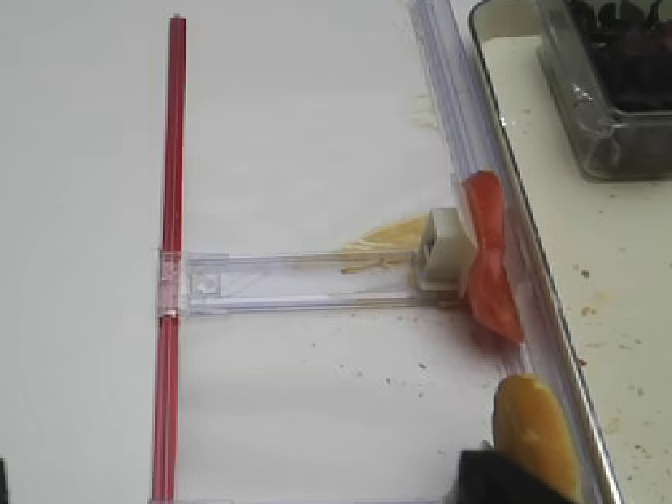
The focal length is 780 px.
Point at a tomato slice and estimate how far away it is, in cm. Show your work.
Location: (490, 296)
Endpoints: (475, 175), (498, 334)
Span in pixels = √((498 - 475)² + (334 - 175)²) = 161 px
Real span ≈ 7.8 cm
Depth = focal length · real span / span in pixels = 780 · 7.8 / 161 = 37.8 cm
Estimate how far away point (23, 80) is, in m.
0.506
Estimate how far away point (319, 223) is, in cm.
43.1
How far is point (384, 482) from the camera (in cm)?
34.7
